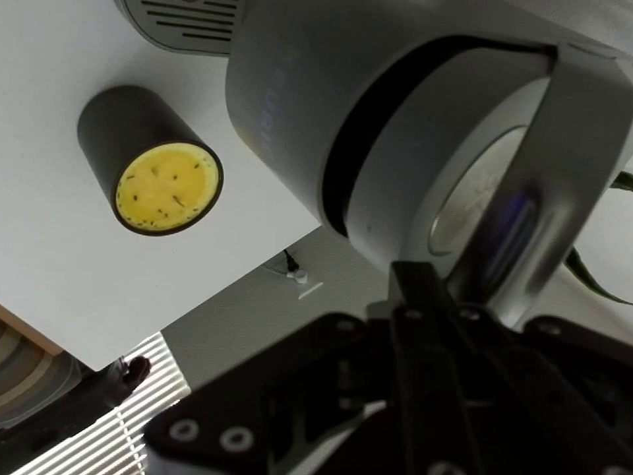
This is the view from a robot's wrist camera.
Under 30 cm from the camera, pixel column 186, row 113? No.
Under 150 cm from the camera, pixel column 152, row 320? Yes.
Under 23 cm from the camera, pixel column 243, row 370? Yes.
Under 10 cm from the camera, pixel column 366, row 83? No.
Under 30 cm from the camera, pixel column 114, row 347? No.
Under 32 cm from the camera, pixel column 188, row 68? No.
